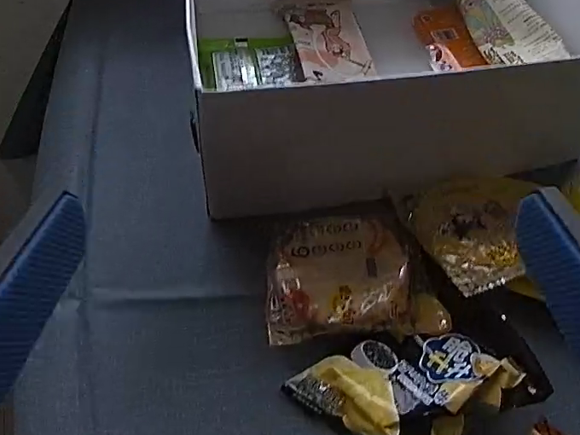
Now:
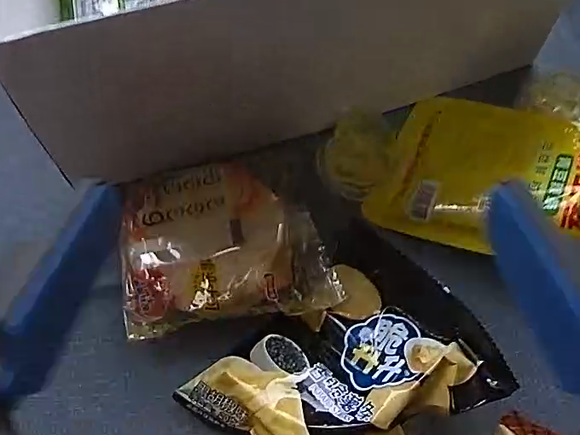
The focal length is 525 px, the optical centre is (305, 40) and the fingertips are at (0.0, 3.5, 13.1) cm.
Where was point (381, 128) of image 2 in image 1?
[457, 198]
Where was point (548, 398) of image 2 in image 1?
[572, 411]
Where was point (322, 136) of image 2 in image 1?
[408, 199]
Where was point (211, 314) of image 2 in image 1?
[342, 327]
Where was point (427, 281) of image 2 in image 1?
[490, 311]
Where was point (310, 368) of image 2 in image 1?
[398, 364]
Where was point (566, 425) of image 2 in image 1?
out of view
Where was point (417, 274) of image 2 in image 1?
[482, 305]
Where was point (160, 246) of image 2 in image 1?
[306, 273]
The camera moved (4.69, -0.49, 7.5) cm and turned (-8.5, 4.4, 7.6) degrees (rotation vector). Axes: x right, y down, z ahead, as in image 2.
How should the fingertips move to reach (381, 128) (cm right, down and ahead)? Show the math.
In image 1: (457, 198)
Lens distortion: too large to triangulate
Depth by eye ≈ 27.7 cm
Right of the camera = (x - centre x) * depth / focal length = (381 - 305) * 27.7 / 525 = 4.0 cm
Down from the camera = (y - centre y) * depth / focal length = (128 - 40) * 27.7 / 525 = 4.6 cm
From the fingertips = (right, down, depth) - fingertips = (4.0, 4.6, 27.7) - (0.0, 3.5, 13.1) = (4.0, 1.1, 14.6) cm
Is that point where the fingertips would close? no
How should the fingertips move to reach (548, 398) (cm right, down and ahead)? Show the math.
In image 1: (572, 411)
Lens distortion: too large to triangulate
Depth by eye ≈ 18.6 cm
Right of the camera ≈ 11.5 cm
Down from the camera ≈ 17.0 cm
From the fingertips = (right, down, depth) - fingertips = (11.5, 17.0, 18.6) - (0.0, 3.5, 13.1) = (11.5, 13.5, 5.5) cm
Is that point where the fingertips would close? no
